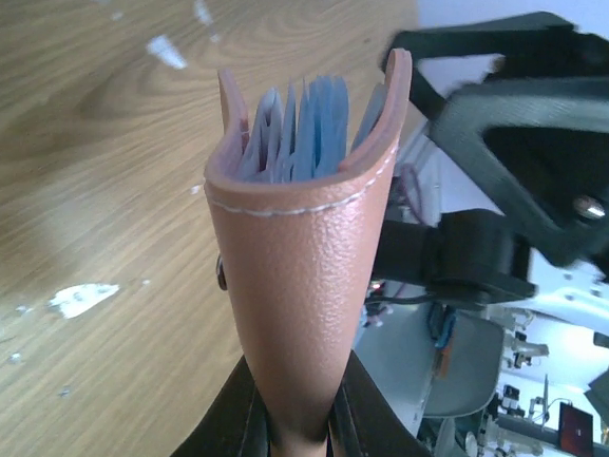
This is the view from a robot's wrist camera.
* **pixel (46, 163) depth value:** 0.152 m
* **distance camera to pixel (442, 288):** 0.374 m
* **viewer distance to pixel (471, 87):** 0.117 m
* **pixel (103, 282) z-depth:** 0.180 m
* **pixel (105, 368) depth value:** 0.186 m
